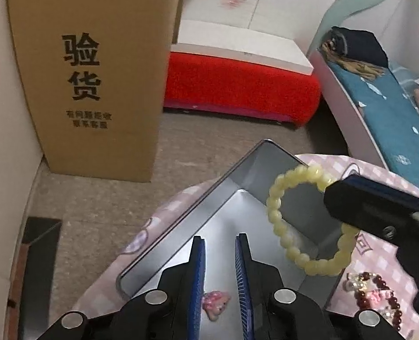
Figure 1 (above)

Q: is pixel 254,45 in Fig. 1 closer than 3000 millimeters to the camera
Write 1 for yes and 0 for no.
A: 1
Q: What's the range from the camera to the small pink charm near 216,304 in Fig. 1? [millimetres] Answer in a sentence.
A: The z-distance from the camera to the small pink charm near 216,304 in Fig. 1 is 171 millimeters.
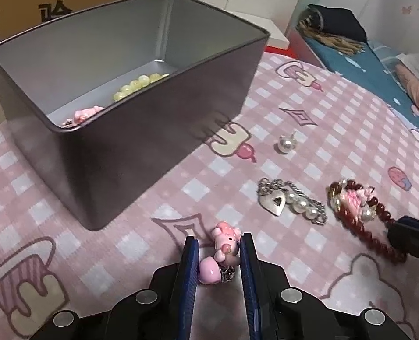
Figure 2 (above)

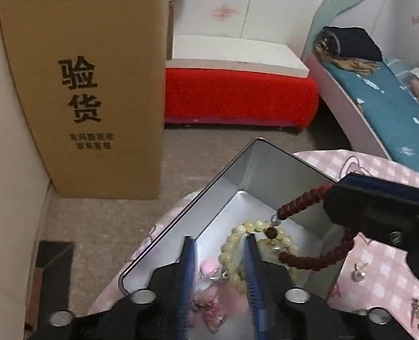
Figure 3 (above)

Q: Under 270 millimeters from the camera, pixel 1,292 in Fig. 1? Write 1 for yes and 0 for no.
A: 0
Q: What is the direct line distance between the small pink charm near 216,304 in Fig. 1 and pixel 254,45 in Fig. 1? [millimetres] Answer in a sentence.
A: Between the small pink charm near 216,304 in Fig. 1 and pixel 254,45 in Fig. 1, the distance is 1216 millimeters.
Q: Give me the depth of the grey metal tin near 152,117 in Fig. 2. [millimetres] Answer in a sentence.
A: The picture puts the grey metal tin near 152,117 in Fig. 2 at a depth of 106 millimeters.
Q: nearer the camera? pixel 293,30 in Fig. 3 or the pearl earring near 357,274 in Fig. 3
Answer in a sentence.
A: Out of pixel 293,30 in Fig. 3 and the pearl earring near 357,274 in Fig. 3, closest to the camera is the pearl earring near 357,274 in Fig. 3.
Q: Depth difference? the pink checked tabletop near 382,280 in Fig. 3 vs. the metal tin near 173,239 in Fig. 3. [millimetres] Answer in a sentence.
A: Seen from the camera, the pink checked tabletop near 382,280 in Fig. 3 lies further off than the metal tin near 173,239 in Fig. 3 by about 45 millimeters.
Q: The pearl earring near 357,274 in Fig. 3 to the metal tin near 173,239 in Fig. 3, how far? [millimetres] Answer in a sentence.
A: The actual distance between the pearl earring near 357,274 in Fig. 3 and the metal tin near 173,239 in Fig. 3 is close to 167 millimeters.
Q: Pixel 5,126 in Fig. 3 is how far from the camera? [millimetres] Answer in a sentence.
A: The distance from the camera to pixel 5,126 in Fig. 3 is 611 millimeters.
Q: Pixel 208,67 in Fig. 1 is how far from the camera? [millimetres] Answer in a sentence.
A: The estimated depth of pixel 208,67 in Fig. 1 from the camera is 1074 millimeters.
